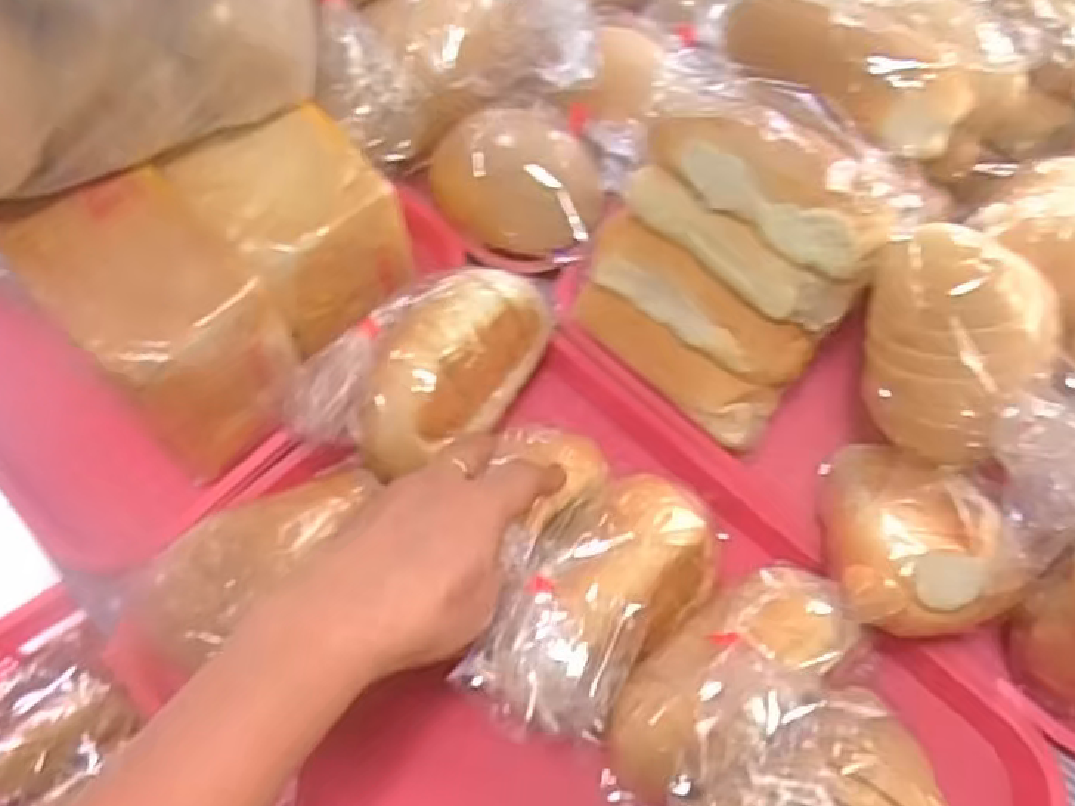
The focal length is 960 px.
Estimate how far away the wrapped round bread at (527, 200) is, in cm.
60.3
